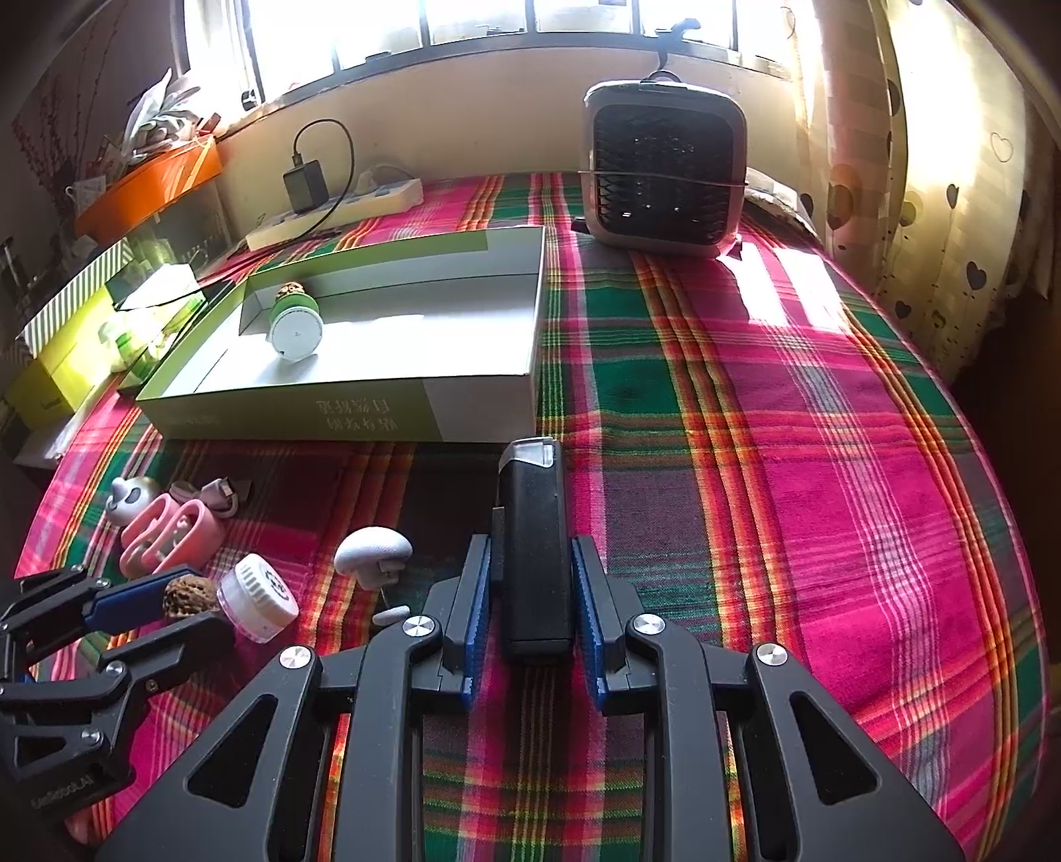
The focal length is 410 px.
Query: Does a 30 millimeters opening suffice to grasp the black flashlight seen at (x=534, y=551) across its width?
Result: Yes.
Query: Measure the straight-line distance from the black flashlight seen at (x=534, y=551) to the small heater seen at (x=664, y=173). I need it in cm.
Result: 25 centimeters.
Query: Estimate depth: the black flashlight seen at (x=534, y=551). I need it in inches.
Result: 4 inches.
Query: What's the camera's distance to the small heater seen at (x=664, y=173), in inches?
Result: 9 inches.
